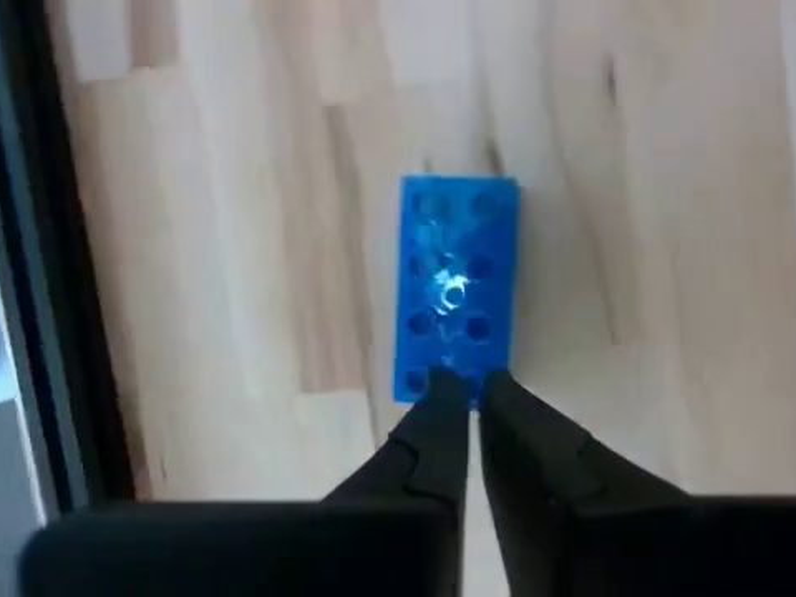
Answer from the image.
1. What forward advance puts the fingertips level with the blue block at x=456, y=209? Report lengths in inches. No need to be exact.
2
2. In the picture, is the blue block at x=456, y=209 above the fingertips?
yes
